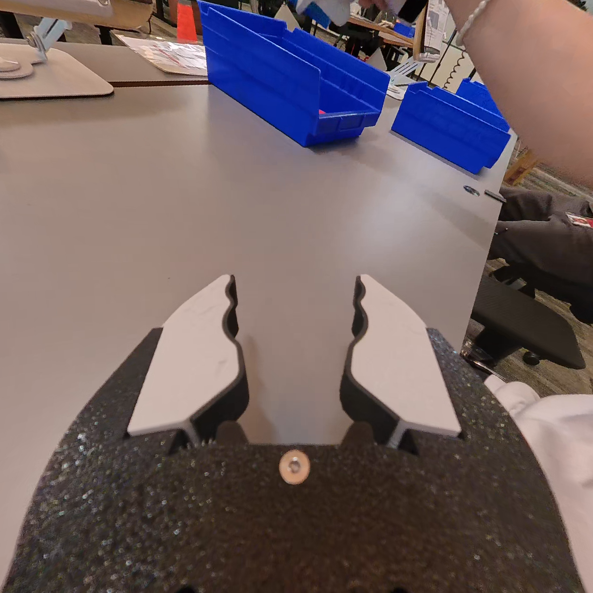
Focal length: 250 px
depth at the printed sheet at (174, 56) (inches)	20.6
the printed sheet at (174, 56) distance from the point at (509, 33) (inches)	23.5
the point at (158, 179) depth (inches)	10.8
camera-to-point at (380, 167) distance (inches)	17.9
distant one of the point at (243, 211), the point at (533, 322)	point at (533, 322)
